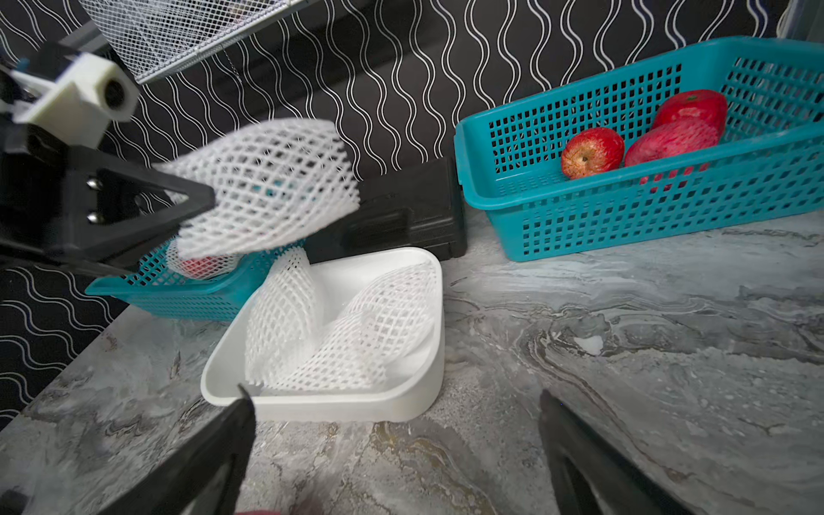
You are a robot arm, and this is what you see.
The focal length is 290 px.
Distance from the fingertips to the black case at 410,213: 30.9 cm.
